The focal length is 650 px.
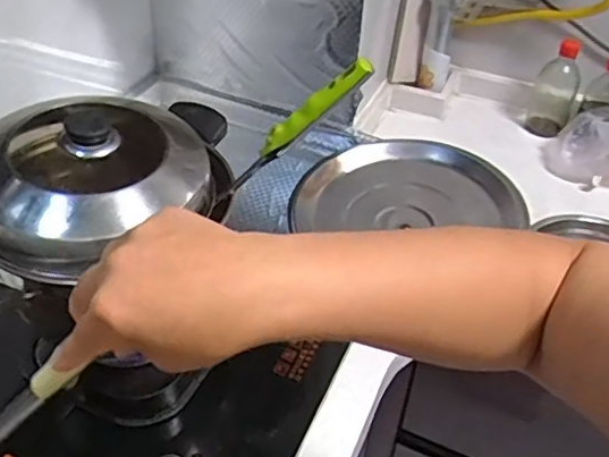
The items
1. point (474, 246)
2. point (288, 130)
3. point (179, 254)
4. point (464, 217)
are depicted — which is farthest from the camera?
point (464, 217)

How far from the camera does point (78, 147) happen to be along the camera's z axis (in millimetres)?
680

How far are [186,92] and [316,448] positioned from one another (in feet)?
3.06

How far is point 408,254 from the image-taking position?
39.2 cm

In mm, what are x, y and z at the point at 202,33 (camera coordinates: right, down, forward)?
(-220, -418, 1376)

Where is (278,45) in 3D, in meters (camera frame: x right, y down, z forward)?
(-0.055, -0.378, 1.331)

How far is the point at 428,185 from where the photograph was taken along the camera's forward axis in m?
1.18

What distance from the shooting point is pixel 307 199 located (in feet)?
3.83

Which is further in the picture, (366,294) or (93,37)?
(93,37)

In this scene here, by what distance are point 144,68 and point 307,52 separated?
391mm

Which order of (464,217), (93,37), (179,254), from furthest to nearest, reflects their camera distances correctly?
(93,37), (464,217), (179,254)

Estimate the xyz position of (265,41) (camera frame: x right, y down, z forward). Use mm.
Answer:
(-82, -391, 1345)

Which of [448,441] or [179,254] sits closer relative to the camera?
[179,254]

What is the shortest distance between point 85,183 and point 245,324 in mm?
500

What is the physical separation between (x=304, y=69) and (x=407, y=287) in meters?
1.02

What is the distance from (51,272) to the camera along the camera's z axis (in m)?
0.64

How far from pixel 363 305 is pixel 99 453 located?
2.874 ft

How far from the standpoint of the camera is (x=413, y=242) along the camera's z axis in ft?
1.32

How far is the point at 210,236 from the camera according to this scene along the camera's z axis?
0.36 m

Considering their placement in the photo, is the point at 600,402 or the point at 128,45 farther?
the point at 128,45

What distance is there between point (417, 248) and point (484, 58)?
4.093 feet

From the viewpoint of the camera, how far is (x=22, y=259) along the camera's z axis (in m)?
0.64

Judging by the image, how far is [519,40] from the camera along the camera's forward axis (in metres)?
1.43
